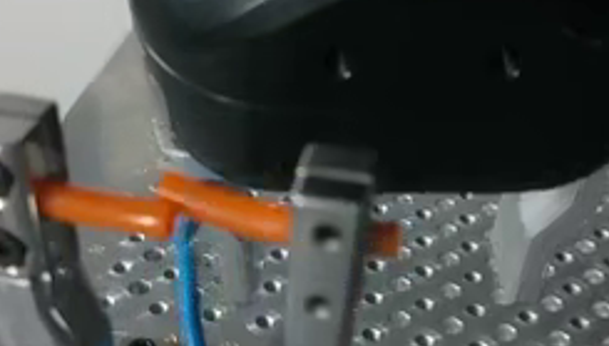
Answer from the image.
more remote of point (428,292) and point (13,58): point (13,58)
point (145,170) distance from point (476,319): 168 millimeters
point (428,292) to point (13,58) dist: 1440 millimeters
